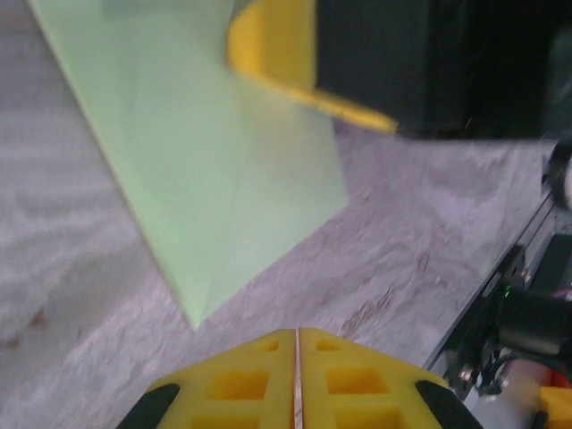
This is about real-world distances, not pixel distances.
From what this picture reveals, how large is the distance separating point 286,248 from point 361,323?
0.263 ft

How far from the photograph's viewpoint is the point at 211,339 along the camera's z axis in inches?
5.19

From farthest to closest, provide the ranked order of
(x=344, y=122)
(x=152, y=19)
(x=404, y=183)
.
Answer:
1. (x=404, y=183)
2. (x=344, y=122)
3. (x=152, y=19)

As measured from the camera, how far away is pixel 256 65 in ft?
0.366

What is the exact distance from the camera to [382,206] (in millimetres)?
204

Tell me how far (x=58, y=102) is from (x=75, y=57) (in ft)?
0.043

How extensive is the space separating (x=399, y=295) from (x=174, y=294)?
0.158 meters

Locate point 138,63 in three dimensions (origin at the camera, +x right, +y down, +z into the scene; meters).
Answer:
(-0.045, -0.045, 0.103)

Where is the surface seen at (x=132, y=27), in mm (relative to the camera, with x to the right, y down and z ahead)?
(-46, -55, 101)

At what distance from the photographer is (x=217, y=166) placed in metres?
0.126

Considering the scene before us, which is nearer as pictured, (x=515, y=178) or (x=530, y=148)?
(x=515, y=178)

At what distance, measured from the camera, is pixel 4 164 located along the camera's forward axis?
8.5 centimetres

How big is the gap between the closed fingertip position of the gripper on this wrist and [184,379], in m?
0.035

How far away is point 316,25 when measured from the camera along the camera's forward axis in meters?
0.096

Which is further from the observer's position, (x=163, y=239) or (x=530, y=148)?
(x=530, y=148)

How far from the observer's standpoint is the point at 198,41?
116 millimetres

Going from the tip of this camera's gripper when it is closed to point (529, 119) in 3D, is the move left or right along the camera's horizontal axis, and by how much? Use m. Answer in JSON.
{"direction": "right", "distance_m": 0.055}

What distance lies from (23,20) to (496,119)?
0.403ft

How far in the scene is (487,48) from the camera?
9.7cm

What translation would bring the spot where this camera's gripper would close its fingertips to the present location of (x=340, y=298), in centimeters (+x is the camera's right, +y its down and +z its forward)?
(2.5, 0.9, 9.3)

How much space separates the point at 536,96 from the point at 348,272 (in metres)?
0.124

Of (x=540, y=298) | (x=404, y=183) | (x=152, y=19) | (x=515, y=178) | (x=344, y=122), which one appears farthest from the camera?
(x=515, y=178)

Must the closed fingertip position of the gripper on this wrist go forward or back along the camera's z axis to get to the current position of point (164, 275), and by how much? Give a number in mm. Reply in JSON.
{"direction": "forward", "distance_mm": 23}

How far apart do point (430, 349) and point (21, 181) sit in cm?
28.3

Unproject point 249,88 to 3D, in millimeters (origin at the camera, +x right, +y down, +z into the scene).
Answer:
(-15, -47, 132)

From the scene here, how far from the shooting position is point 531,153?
0.423 metres
